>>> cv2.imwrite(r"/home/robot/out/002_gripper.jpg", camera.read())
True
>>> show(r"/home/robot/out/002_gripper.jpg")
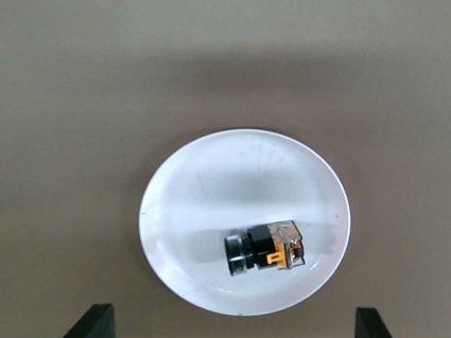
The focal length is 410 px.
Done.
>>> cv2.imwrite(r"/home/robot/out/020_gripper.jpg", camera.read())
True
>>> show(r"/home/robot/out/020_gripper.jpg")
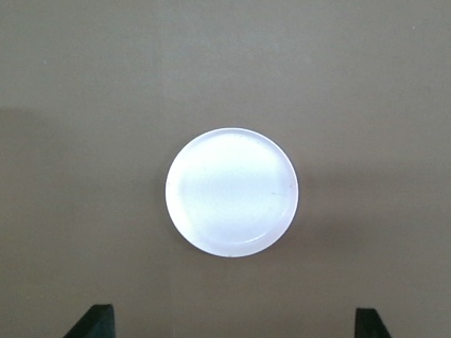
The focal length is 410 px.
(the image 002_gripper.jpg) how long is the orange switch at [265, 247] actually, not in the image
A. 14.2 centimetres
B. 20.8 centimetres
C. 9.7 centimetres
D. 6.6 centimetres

D

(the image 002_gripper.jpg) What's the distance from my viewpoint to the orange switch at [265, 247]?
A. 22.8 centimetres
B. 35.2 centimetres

B

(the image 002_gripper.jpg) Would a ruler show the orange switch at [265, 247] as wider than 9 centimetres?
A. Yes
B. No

B

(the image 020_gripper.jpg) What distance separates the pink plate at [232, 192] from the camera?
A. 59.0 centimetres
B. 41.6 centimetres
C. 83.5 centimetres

A

